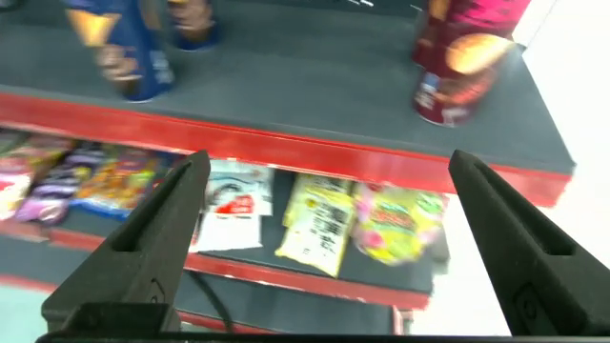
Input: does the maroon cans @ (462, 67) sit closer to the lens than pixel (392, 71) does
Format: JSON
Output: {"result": true}
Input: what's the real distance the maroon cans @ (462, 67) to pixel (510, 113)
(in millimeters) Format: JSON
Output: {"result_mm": 115}
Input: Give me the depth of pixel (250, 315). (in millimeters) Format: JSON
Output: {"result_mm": 968}
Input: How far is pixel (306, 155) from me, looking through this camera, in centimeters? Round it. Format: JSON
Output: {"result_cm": 33}
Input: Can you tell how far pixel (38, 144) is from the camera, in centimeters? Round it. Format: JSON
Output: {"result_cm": 83}
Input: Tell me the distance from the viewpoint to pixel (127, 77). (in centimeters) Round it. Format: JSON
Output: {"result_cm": 32}
